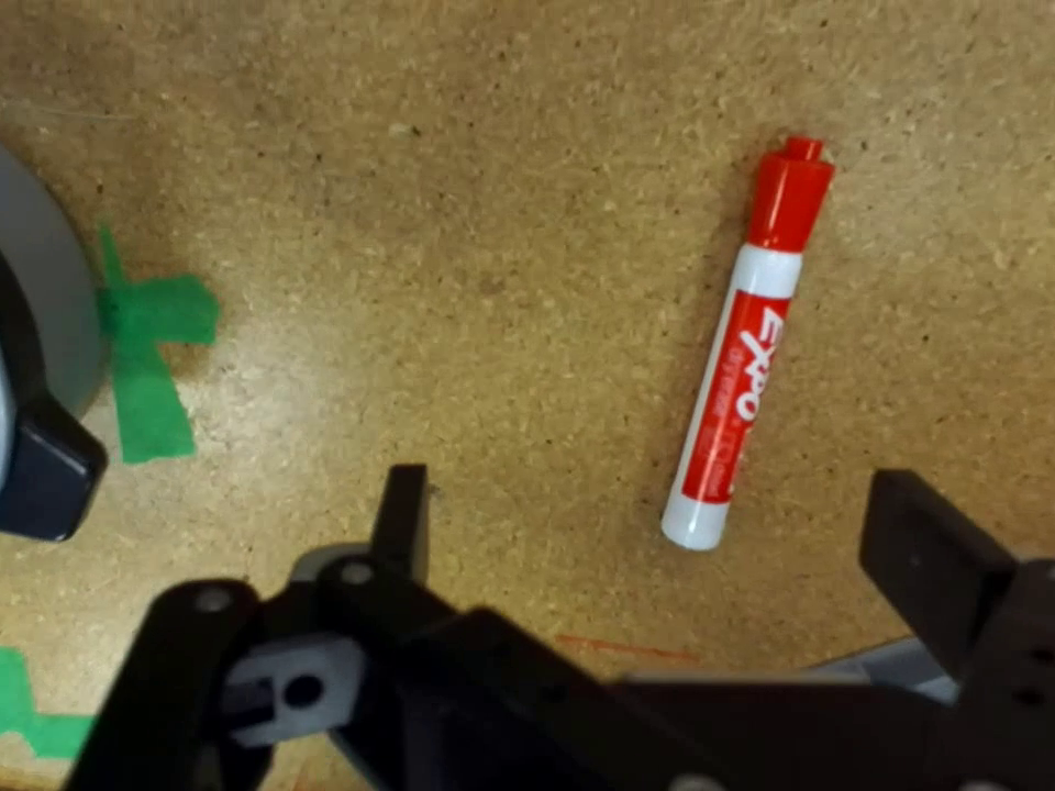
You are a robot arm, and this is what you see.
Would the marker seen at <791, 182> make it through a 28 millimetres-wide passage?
yes

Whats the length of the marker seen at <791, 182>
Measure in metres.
0.121 metres end to end.

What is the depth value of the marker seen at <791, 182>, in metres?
I'd say 0.204 metres.

